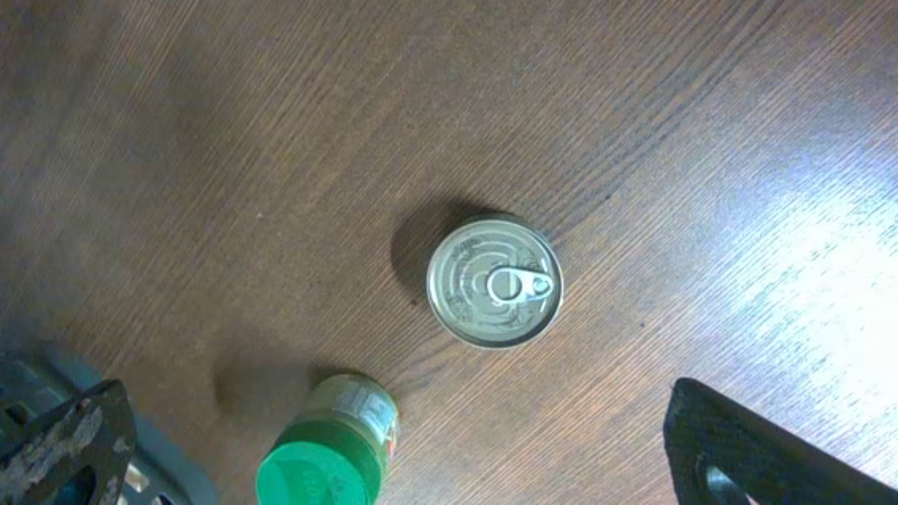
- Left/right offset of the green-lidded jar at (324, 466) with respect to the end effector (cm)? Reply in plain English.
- The TCP must translate sideways to align with the green-lidded jar at (324, 466), by 4.3 centimeters left.
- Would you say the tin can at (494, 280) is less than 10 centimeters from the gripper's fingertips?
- No
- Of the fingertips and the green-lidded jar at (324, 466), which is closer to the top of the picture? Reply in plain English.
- The fingertips are nearer the top of the picture than the green-lidded jar at (324, 466).
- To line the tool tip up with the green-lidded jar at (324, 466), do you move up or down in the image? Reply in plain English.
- In the camera picture, the jaws need to travel toward the green-lidded jar at (324, 466) by going down.
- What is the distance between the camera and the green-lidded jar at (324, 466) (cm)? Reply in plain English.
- The z-distance from the camera to the green-lidded jar at (324, 466) is 27.4 centimeters.
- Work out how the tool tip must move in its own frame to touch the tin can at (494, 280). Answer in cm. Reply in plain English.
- Measured from the fingertips in the gripper frame, the tin can at (494, 280) lies 5.0 centimeters right, 8.2 centimeters down and 17.8 centimeters forward.
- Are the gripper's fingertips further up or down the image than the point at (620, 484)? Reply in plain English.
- In the image, the gripper's fingertips appear further up.
